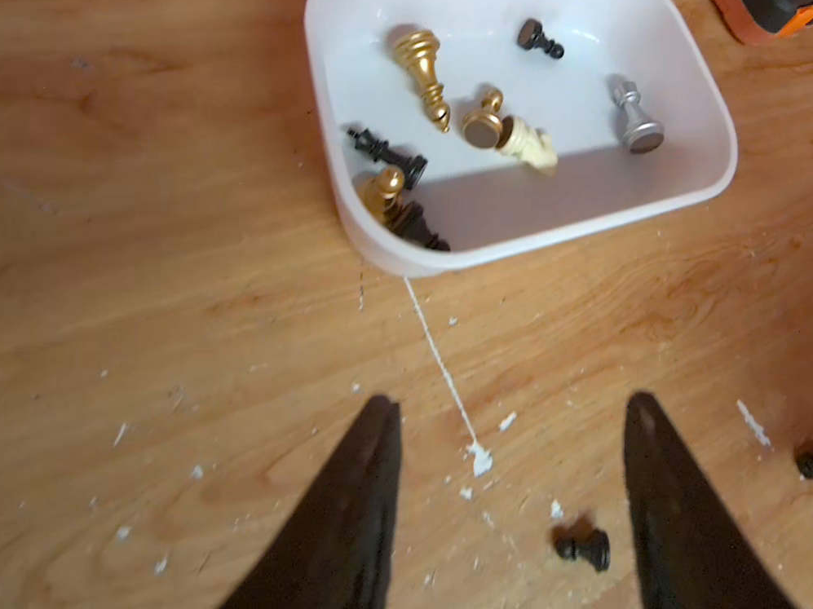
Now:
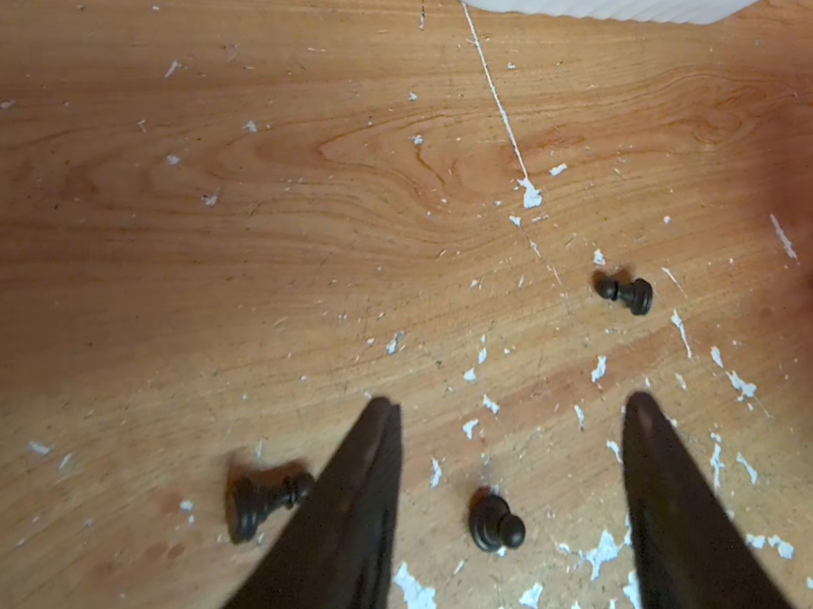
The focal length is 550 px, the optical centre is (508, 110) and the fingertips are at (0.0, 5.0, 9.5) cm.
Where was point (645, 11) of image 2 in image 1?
[581, 231]
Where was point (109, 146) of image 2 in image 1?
[62, 537]
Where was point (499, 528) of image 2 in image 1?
out of view
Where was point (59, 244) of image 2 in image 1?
out of view
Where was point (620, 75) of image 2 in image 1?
[565, 294]
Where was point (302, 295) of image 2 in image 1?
out of view
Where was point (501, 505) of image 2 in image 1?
out of view
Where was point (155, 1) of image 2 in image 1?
[104, 366]
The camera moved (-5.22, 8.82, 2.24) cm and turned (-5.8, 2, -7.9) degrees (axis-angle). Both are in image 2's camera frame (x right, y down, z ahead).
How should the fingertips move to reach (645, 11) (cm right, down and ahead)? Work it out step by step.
In image 1: (581, 231)
Lens distortion: small, but non-square pixels can throw off triangulation
Depth ≈ 29.8 cm
Right of the camera ≈ 7.4 cm
Down from the camera ≈ -5.0 cm
Offset = (right, down, depth) - fingertips = (7.4, -5.0, 29.8) - (0.0, 5.0, 9.5) = (7.4, -10.0, 20.3) cm
Between the fingers? no
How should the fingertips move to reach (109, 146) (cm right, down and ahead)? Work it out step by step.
In image 1: (62, 537)
Lens distortion: small, but non-square pixels can throw off triangulation
Depth ≈ 18.0 cm
Right of the camera = (x - centre x) · depth / focal length = (109 - 508) · 18.0 / 550 = -13.1 cm
Down from the camera = (y - centre y) · depth / focal length = (146 - 110) · 18.0 / 550 = 1.2 cm
Offset = (right, down, depth) - fingertips = (-13.1, 1.2, 18.0) - (0.0, 5.0, 9.5) = (-13.1, -3.8, 8.5) cm
Between the fingers? no
